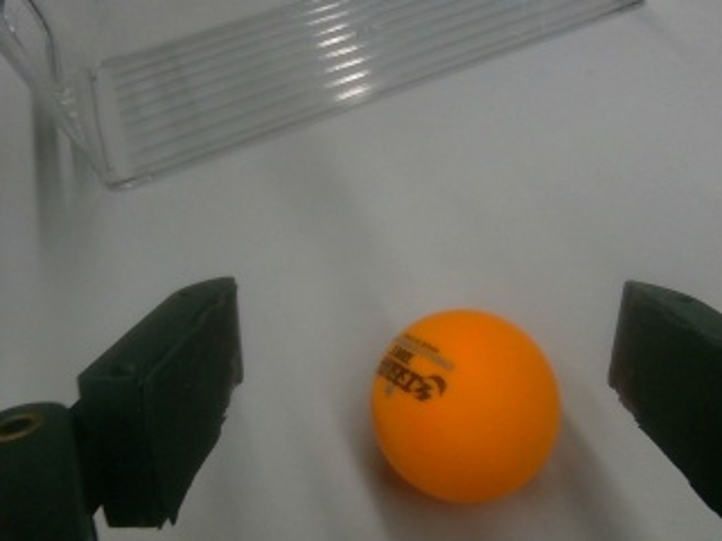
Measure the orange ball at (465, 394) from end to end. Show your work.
True size: about 3.8 cm
Edges: (465, 312), (465, 501)
Apparent size = 501 - 312 = 189 px
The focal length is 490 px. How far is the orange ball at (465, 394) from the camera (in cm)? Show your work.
Distance = focal length * true size / apparent size = 490 * 3.8 / 189 = 9.9 cm
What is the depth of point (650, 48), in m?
0.207
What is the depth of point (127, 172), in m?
0.189
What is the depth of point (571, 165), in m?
0.174
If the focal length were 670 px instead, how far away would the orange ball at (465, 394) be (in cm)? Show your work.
Distance = focal length * true size / apparent size = 670 * 3.8 / 189 = 13.5 cm
